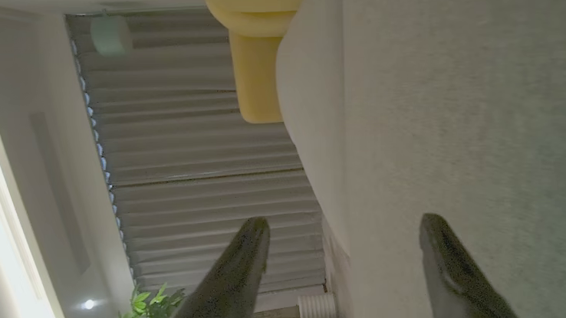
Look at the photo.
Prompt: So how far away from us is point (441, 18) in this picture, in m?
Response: 0.173

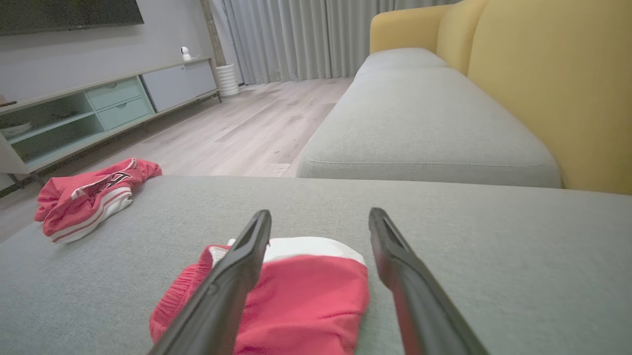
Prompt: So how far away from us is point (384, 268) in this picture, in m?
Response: 0.084

